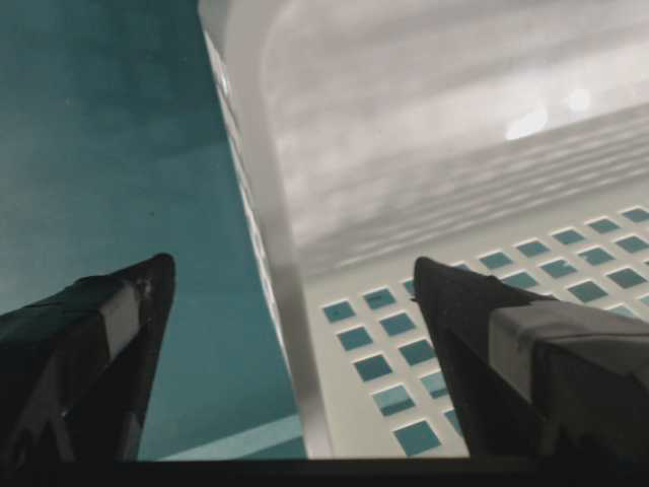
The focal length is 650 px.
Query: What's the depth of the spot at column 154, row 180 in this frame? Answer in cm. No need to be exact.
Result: approximately 22 cm
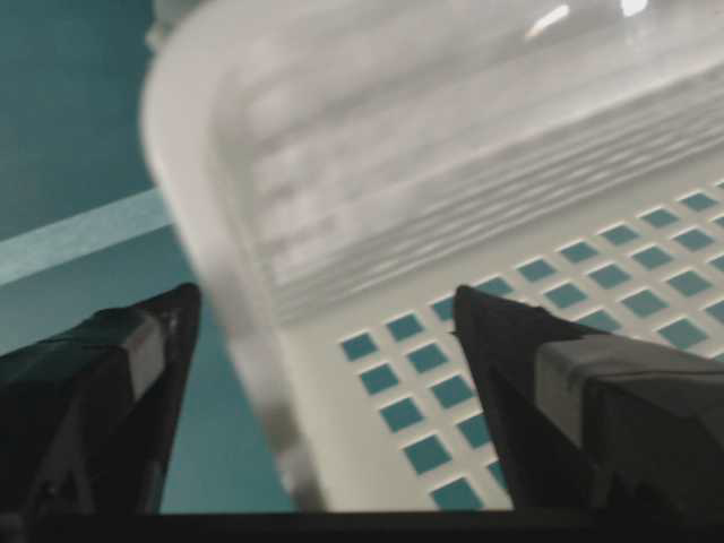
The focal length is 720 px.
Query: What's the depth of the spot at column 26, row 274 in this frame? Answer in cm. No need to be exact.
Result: approximately 21 cm
